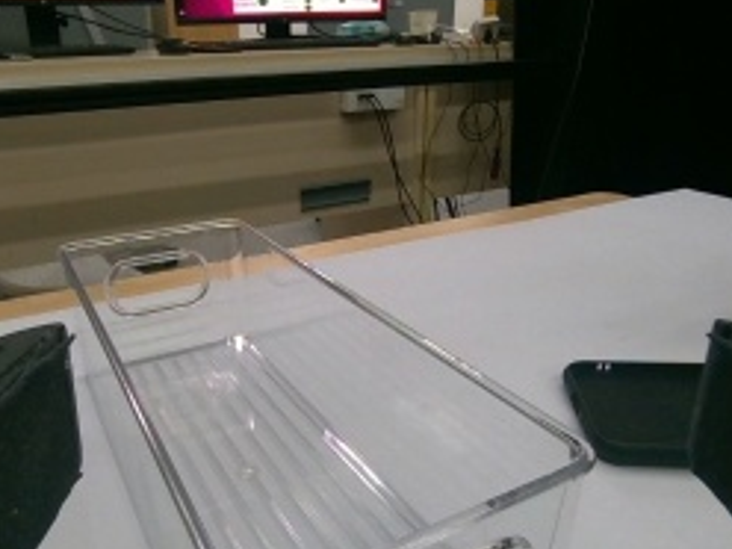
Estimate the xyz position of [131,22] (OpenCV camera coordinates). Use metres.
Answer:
(-0.698, -0.748, 1.871)

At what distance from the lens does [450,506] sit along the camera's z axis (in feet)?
0.720

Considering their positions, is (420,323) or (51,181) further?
(51,181)

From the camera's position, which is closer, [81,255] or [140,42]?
[81,255]

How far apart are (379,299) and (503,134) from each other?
163.5 cm

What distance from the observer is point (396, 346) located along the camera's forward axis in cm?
22.9

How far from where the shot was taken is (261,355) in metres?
0.351

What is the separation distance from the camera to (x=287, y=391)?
319 millimetres

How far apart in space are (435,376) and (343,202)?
5.131 feet

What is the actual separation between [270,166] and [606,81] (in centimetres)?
83.6

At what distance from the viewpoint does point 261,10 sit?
1803 mm

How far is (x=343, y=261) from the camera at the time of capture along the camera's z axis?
51.0 centimetres

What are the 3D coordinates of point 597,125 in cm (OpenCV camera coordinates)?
(56.2, -36.3, 163.3)

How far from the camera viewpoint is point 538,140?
1644 mm

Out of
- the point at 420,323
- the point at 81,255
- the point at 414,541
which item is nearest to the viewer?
the point at 414,541

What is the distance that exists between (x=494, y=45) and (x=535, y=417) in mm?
1850

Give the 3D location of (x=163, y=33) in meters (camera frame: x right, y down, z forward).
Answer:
(-0.588, -0.696, 1.836)

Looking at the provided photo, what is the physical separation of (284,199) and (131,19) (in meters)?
0.767

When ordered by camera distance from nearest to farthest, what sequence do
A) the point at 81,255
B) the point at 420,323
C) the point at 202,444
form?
the point at 202,444
the point at 81,255
the point at 420,323

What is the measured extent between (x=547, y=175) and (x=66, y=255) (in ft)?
4.866

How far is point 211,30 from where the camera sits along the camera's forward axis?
72.07 inches

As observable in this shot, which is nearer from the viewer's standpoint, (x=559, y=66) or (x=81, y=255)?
(x=81, y=255)

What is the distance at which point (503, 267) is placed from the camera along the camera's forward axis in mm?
502
